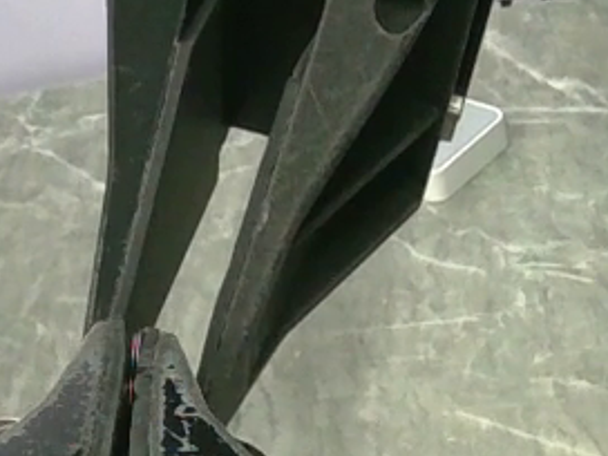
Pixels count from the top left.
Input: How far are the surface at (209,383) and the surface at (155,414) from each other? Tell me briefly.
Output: Roughly 6.0 cm in a straight line.
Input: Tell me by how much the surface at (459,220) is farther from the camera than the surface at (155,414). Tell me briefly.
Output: Depth difference is 46.9 cm.
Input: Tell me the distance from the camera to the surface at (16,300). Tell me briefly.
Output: 63.2 cm or so.
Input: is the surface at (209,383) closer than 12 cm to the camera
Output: no
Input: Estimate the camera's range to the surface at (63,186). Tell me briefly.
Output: Around 72.1 cm.
